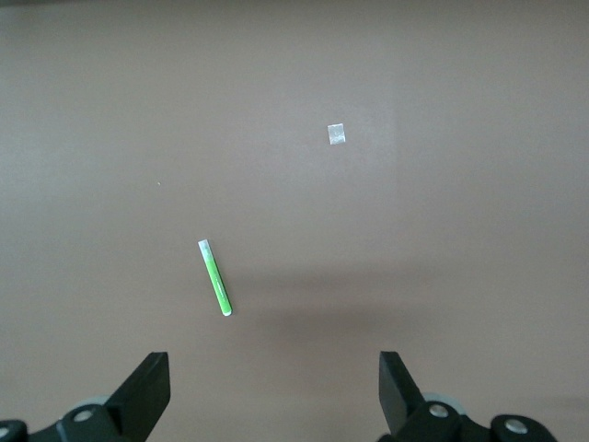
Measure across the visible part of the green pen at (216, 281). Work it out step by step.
True span ≈ 13.2 cm
Edges: (202, 240), (228, 315)
Span in pixels = √((228 - 202)² + (315 - 240)²) = 79 px
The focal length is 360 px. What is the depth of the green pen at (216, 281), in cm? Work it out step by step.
Distance = focal length · true span / span in pixels = 360 · 13.2 / 79 = 60.2 cm
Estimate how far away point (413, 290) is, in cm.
56.7
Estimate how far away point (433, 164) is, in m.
0.542
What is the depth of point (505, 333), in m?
0.560
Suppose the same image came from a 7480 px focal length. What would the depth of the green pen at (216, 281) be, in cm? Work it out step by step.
Distance = focal length · true span / span in pixels = 7480 · 13.2 / 79 = 1249.8 cm
